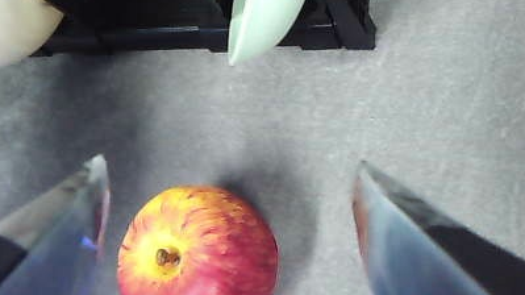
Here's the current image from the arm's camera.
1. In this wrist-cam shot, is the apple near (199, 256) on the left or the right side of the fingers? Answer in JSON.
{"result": "left"}
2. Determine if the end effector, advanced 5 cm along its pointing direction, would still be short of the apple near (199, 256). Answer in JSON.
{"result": true}
